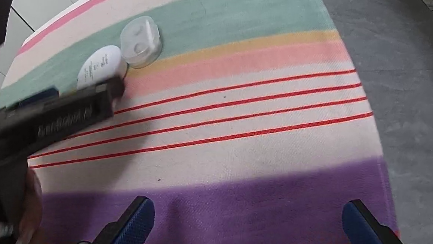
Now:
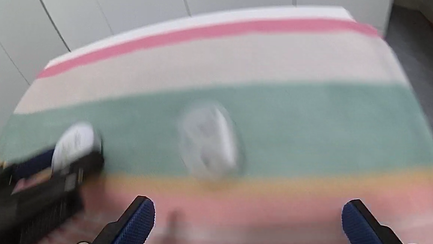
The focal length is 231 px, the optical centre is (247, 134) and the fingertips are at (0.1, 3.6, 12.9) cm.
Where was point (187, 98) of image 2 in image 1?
[128, 21]
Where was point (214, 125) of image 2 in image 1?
[143, 28]
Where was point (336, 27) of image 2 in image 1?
out of view
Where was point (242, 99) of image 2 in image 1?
[166, 11]
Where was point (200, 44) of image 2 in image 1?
out of view
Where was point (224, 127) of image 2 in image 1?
[149, 27]
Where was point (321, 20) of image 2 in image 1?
out of view
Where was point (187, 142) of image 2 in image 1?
[126, 44]
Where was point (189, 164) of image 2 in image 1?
[126, 55]
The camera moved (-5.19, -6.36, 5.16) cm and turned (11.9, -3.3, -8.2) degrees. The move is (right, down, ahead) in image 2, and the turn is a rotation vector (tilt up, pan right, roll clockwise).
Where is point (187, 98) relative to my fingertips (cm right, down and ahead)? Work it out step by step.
Match in image 1: (128, 21)
Lens distortion: too large to triangulate
Depth ≈ 18.9 cm
Right of the camera ≈ -5.0 cm
Down from the camera ≈ -3.1 cm
From the fingertips = (right, down, depth) - fingertips = (-5.0, -3.1, 18.9) - (0.1, 3.6, 12.9) = (-5.1, -6.7, 6.0) cm
Between the fingers? no
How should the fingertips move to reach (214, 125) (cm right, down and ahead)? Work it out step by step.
Match in image 1: (143, 28)
Lens distortion: too large to triangulate
Depth ≈ 16.3 cm
Right of the camera = (x - centre x) × depth / focal length = (214 - 247) × 16.3 / 231 = -2.3 cm
Down from the camera = (y - centre y) × depth / focal length = (125 - 134) × 16.3 / 231 = -0.6 cm
From the fingertips = (right, down, depth) - fingertips = (-2.3, -0.6, 16.3) - (0.1, 3.6, 12.9) = (-2.4, -4.2, 3.4) cm
Between the fingers? no
